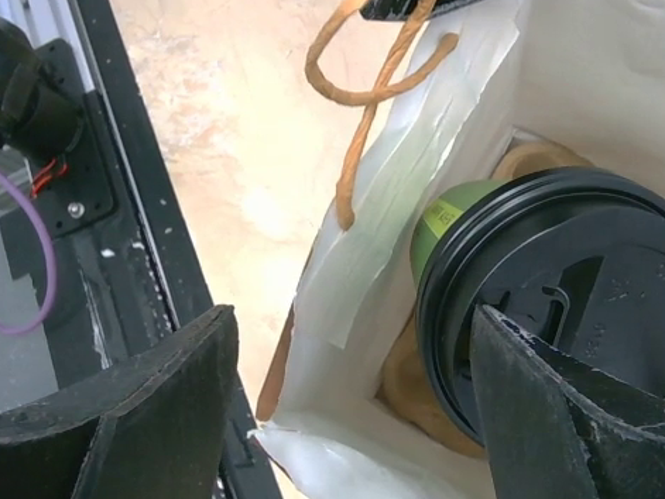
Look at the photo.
[INFO] camera distance point (14,354) minus point (451,324) (centimetres): 33.6
[INFO] distance between point (451,324) and point (393,251) (centimetres): 6.4
[INFO] depth of point (62,393) (centimetres): 9.0
[INFO] straight-line distance point (62,393) to point (102,260) (centimetres): 43.9
[INFO] point (189,464) depth (centimetres): 10.8
[INFO] line length point (205,265) to point (14,354) (centimetres): 18.8
